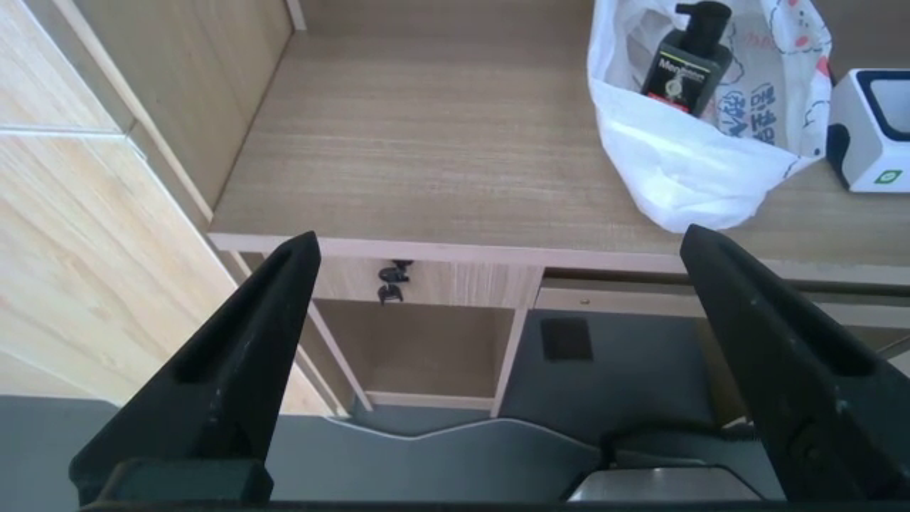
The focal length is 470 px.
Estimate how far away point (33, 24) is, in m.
0.260
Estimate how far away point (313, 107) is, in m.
0.509
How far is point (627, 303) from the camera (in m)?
0.521
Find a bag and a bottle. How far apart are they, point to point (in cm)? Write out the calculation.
Bag: pixel (700, 165), depth: about 38.5 cm
Bottle: pixel (693, 59), depth: about 41.1 cm
Gap across the image: about 10.1 cm
Depth gap = 41.1 - 38.5 = 2.6 cm
Straight-line distance = sqrt(gap across the image^2 + depth gap^2) = sqrt(10.1^2 + 2.6^2) = 10.4 cm
